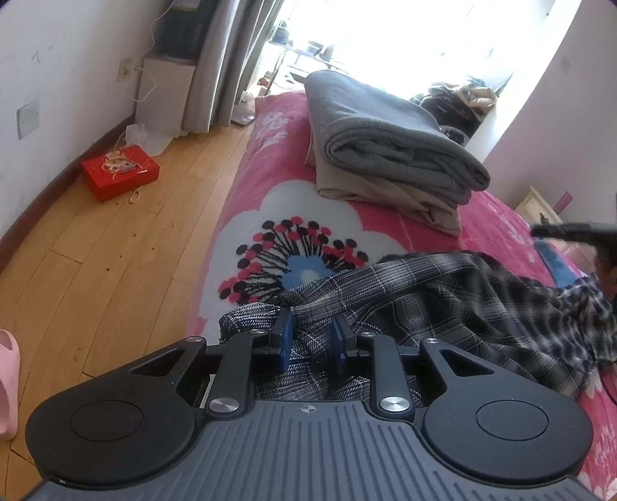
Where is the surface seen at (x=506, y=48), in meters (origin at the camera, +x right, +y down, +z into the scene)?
(1.522, -1.589, 1.396)

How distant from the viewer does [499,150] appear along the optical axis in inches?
56.55

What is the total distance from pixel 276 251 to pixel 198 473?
0.601 ft

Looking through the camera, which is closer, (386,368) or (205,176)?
(386,368)

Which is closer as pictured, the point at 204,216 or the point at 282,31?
the point at 204,216

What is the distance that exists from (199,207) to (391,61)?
202.6 cm

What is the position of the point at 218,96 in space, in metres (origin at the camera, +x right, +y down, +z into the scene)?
(-0.413, -0.709, 1.112)

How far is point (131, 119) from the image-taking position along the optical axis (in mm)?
970

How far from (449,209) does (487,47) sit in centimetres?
261.2

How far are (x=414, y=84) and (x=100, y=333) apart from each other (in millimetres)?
2403

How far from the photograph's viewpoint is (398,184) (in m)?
0.304

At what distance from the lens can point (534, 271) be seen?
0.469m

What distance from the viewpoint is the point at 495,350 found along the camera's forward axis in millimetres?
169

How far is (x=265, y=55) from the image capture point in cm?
148.5

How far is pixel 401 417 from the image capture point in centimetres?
5.7

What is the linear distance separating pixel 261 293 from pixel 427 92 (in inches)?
84.08

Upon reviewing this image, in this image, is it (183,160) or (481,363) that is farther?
(183,160)

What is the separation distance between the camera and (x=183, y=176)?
95.3 cm

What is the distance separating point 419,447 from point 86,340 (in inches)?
26.99

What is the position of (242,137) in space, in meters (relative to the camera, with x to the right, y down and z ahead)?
(-0.337, -0.582, 1.329)

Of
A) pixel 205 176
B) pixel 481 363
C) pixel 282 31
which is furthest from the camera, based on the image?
pixel 282 31

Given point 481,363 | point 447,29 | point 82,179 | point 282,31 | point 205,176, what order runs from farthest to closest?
point 447,29 > point 282,31 > point 205,176 > point 82,179 > point 481,363

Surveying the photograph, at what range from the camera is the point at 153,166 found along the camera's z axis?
2.764 ft
